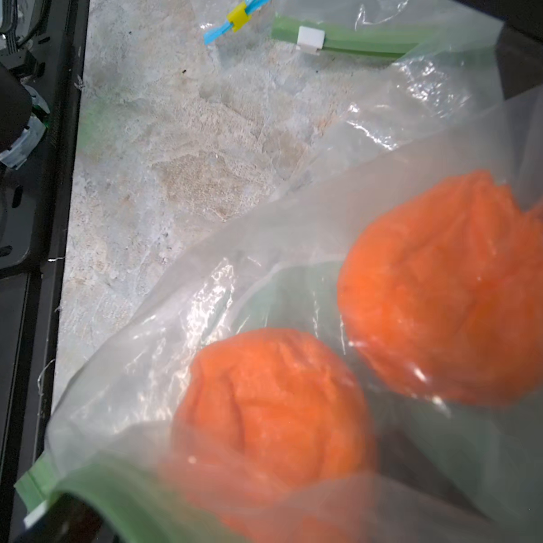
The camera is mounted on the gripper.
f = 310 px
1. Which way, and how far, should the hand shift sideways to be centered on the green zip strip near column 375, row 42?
I need to move sideways to line up with the green zip strip near column 375, row 42, and the move is 6.6 cm right.
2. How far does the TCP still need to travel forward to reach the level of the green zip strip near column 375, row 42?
The fingertips would come level with the green zip strip near column 375, row 42 after a forward move of 14.1 cm.
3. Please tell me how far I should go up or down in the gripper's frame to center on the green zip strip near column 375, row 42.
Aligning the fingers with the green zip strip near column 375, row 42, as seen in the wrist camera, takes a vertical move of 11.7 cm up.
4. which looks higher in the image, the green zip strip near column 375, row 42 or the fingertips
The green zip strip near column 375, row 42 is higher in the image.
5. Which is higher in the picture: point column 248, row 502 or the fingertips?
In the picture, the fingertips appear higher than point column 248, row 502.
